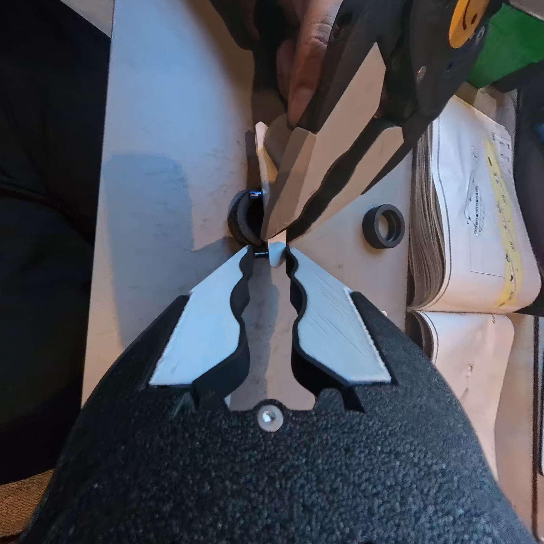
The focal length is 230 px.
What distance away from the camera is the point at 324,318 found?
84 millimetres

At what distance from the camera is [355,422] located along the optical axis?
51mm

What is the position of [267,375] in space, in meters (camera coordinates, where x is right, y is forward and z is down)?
(-0.003, 0.181, 0.082)

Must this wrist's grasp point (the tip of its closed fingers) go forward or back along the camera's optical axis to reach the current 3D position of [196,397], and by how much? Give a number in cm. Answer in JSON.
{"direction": "back", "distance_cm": 9.0}

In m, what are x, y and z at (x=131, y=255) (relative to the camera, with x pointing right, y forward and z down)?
(-0.089, 0.144, -0.010)

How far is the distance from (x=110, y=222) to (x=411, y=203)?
0.914 feet

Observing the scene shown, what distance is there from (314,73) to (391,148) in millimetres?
63

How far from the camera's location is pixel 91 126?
0.762 feet

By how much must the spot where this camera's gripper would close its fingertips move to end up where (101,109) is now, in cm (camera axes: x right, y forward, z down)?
(-17.6, 8.3, -15.3)

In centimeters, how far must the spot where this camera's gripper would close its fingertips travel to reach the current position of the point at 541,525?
64.2

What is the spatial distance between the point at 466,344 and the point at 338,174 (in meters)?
0.256

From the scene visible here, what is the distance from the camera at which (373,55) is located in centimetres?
9.7

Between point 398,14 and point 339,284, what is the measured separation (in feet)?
0.368

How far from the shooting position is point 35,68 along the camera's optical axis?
0.206 metres

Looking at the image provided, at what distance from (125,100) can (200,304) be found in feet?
0.480

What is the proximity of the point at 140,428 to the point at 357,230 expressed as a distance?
0.215 m

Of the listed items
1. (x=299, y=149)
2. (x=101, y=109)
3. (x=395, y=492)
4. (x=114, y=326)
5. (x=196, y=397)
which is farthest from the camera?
(x=101, y=109)

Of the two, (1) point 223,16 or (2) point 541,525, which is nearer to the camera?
(1) point 223,16

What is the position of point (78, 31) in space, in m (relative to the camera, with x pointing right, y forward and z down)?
(-0.191, 0.226, -0.238)

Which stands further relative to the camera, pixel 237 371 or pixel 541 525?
pixel 541 525

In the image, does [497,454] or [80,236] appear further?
[497,454]

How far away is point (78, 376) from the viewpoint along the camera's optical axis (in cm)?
20.8

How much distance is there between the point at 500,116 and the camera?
1.080 ft

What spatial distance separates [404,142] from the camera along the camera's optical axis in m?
0.144

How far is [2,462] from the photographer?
0.649 ft

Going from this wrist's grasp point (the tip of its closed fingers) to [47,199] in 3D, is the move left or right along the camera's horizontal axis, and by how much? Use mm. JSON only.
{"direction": "left", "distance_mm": 216}

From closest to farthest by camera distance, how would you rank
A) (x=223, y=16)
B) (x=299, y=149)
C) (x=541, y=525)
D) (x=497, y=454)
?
(x=299, y=149), (x=223, y=16), (x=497, y=454), (x=541, y=525)
